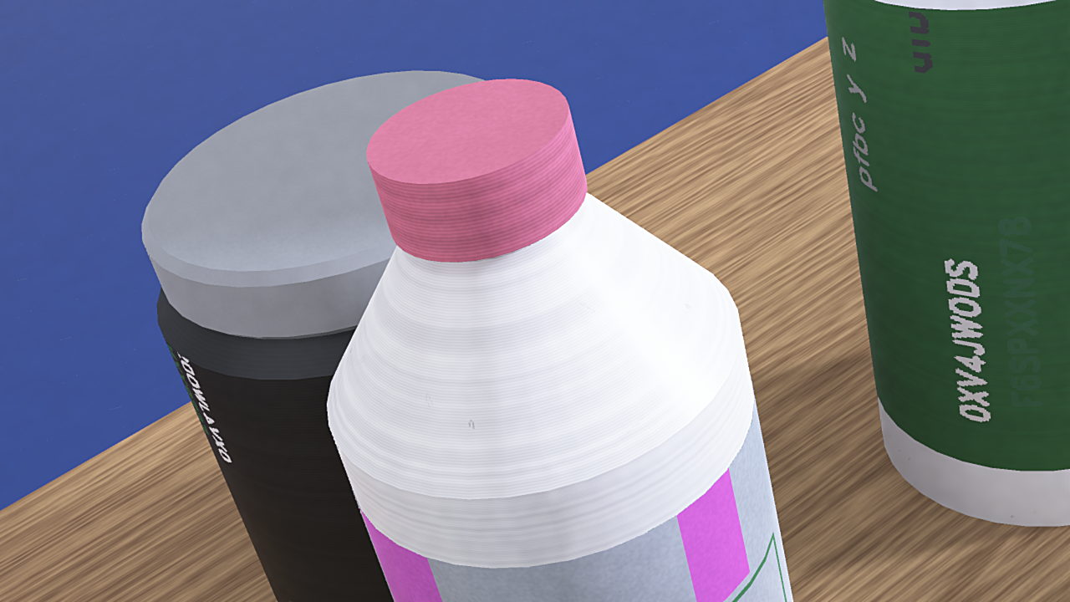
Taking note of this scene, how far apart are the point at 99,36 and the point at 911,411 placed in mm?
3452

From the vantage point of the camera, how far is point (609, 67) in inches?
112.55

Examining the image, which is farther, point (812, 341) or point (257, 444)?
point (812, 341)

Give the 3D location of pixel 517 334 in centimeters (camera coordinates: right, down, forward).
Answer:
(-0.3, 0.5, 22.8)

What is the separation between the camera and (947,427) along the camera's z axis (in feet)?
1.071

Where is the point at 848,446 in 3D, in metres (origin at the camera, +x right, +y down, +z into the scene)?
(0.070, 0.033, 0.363)

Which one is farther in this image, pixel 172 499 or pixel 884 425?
pixel 172 499

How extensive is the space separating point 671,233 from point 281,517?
176 millimetres

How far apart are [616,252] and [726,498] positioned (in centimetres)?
4.1

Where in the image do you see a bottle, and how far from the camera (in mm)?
(544, 380), 228 mm

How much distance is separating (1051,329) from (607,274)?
110 mm

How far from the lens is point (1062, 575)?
31.8cm

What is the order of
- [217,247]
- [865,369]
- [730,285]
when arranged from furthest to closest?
[730,285]
[865,369]
[217,247]

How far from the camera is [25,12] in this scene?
12.523ft

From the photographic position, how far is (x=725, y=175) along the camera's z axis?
0.475m

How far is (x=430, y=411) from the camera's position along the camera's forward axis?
23.2 cm

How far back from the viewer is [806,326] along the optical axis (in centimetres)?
40.5

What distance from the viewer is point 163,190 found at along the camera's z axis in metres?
0.319
